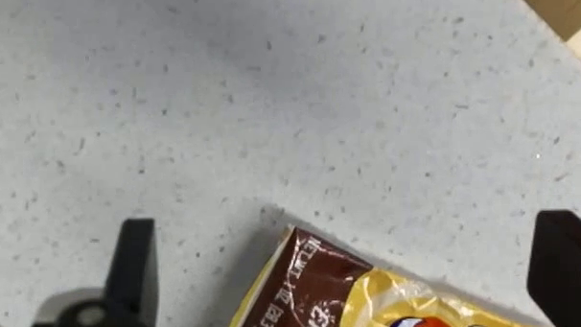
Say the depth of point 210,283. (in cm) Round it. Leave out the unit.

28

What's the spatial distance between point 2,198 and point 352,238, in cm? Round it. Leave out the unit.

13

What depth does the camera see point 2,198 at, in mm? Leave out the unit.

251

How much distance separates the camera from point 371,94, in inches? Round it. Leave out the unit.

10

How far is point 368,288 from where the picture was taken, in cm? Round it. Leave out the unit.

27

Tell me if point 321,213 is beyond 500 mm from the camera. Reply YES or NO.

NO

